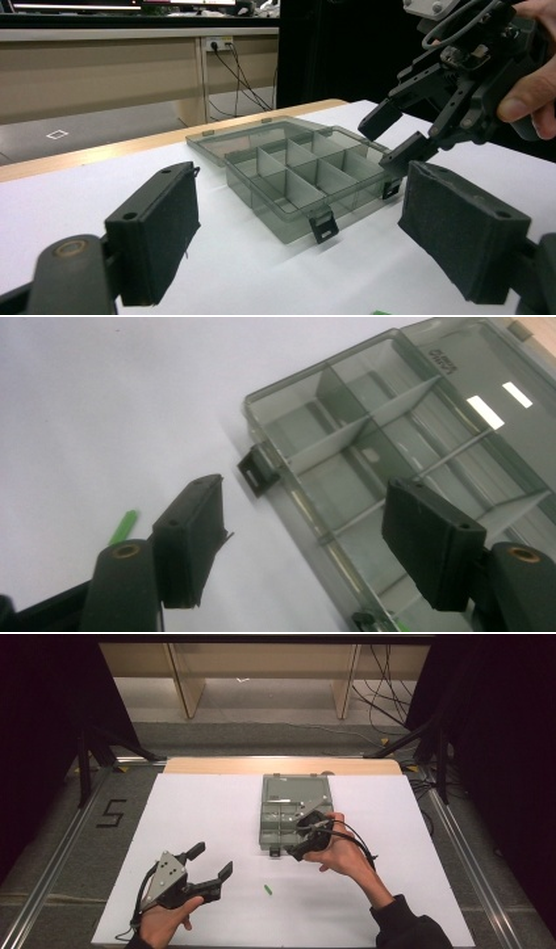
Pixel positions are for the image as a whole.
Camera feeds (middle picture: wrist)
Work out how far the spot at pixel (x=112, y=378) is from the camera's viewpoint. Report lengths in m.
The camera is 0.222 metres from the spot at pixel (x=112, y=378).

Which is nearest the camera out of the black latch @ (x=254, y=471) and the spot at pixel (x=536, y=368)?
Closer: the black latch @ (x=254, y=471)

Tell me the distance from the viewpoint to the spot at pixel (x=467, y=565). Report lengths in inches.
It's about 2.7 inches away.

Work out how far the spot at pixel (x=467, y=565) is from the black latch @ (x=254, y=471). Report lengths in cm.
About 13.2 centimetres apart.

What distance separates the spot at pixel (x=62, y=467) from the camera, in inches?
7.7 inches from the camera.

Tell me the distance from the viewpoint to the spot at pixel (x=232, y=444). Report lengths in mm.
It's about 209 millimetres away.

